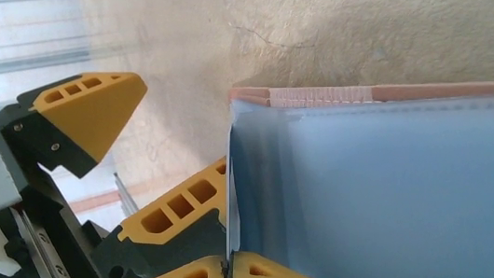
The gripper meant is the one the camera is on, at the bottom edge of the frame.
To center on the holder at (379, 226), the arm must translate right.
